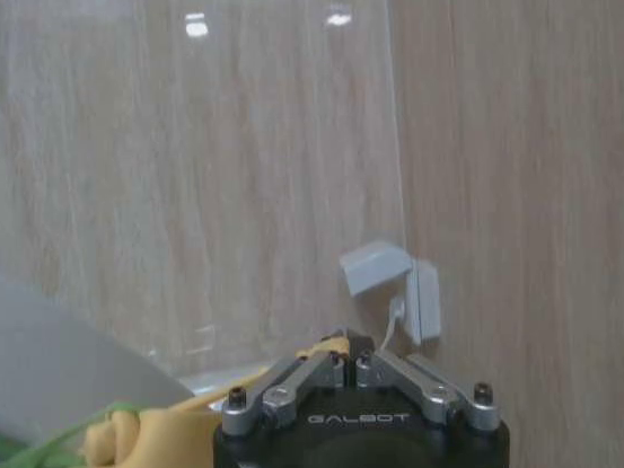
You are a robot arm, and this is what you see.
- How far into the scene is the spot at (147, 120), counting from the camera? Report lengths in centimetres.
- approximately 67.4 cm
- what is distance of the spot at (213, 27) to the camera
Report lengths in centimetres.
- approximately 67.6 cm
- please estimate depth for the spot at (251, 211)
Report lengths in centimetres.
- approximately 68.4 cm
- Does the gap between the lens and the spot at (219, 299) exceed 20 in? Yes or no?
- yes
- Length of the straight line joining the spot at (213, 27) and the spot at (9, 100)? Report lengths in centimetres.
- approximately 35.8 cm
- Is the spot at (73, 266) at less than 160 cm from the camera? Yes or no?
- yes
